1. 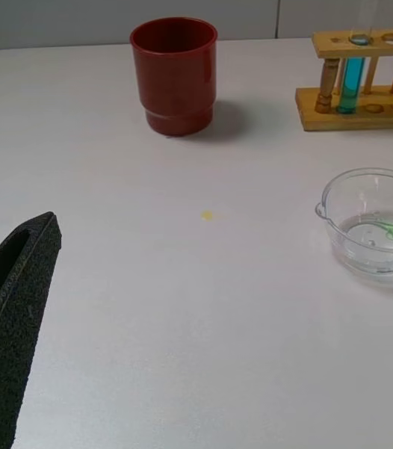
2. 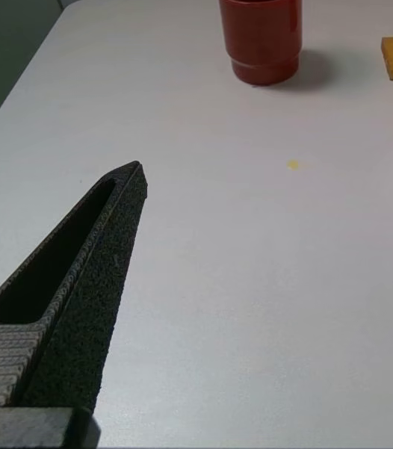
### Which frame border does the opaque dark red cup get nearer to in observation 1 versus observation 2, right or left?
Left

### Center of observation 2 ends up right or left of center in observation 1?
Left

